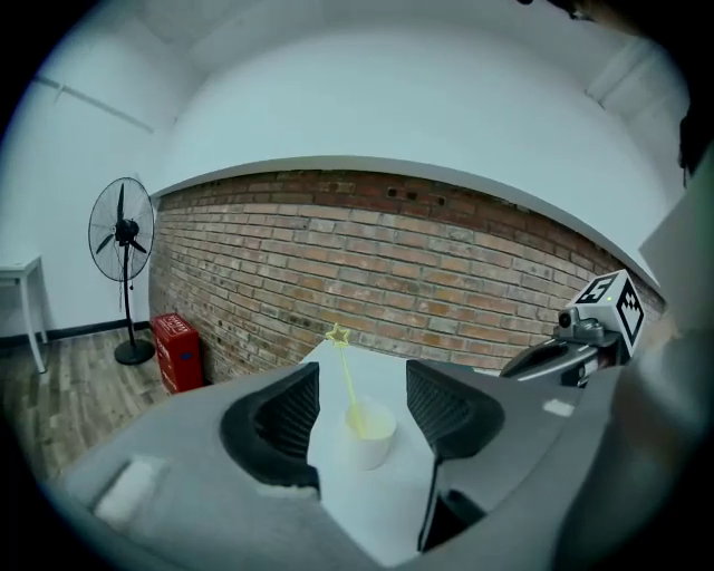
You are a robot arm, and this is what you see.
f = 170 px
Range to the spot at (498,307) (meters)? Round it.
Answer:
0.54
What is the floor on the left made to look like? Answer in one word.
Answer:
Wood
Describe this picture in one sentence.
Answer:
A gripper with black ridged fingers is held over a white table where a yellow stick with a star on its end stands in a white cup, with a brick wall, a black fan and a red box in the background.
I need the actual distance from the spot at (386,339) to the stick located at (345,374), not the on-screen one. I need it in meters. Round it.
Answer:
0.23
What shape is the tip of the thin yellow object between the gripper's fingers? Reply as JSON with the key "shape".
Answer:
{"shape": "star"}
